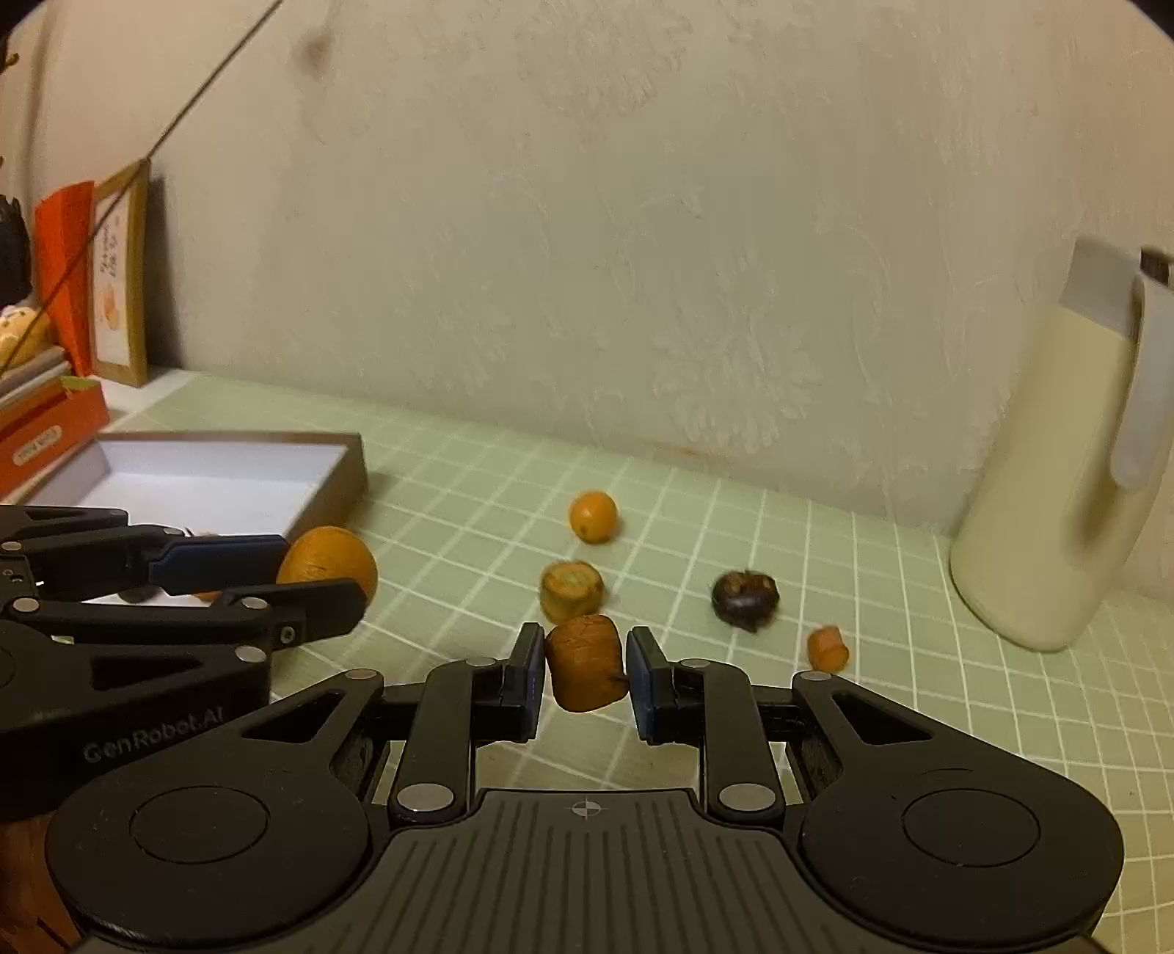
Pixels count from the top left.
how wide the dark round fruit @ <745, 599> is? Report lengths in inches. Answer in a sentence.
A gripper closing on the dark round fruit @ <745, 599> needs an opening of about 1.6 inches.
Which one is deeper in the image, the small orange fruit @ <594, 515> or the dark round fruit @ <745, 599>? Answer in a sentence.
When the dark round fruit @ <745, 599> and the small orange fruit @ <594, 515> are compared by camera distance, the farther is the small orange fruit.
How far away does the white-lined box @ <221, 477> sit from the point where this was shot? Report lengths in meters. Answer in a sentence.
The white-lined box @ <221, 477> has a depth from the camera of 0.401 meters.
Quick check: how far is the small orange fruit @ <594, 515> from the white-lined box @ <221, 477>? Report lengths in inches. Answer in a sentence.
Between the small orange fruit @ <594, 515> and the white-lined box @ <221, 477>, the distance is 13.0 inches.
